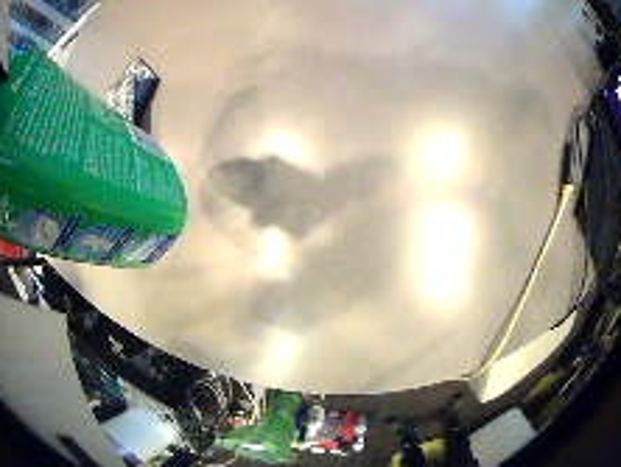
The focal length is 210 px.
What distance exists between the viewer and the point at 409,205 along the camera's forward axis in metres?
0.217

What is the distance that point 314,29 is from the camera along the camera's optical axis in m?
0.186

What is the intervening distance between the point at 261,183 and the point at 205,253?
116mm

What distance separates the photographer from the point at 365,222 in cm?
22.6

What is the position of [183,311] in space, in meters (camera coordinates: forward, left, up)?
(0.278, 0.171, -0.125)

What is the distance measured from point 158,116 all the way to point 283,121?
211mm

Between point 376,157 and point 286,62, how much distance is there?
164mm

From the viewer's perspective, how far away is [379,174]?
0.707 ft

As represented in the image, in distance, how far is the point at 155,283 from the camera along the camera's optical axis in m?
0.279

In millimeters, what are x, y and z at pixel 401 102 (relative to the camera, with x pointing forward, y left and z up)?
(197, -109, 138)

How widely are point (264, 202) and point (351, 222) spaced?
0.319ft

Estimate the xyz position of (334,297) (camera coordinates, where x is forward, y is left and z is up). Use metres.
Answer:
(0.243, -0.026, -0.072)

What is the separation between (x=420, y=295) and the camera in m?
0.232

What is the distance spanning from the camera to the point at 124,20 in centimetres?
20.7

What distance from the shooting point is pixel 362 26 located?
0.179m

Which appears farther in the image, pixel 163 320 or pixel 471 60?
pixel 163 320

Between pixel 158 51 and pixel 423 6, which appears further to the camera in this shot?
pixel 158 51

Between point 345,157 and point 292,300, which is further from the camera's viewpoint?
point 292,300

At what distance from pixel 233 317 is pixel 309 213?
16.4 cm

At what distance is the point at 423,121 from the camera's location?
0.199 metres

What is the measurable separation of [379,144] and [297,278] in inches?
6.72
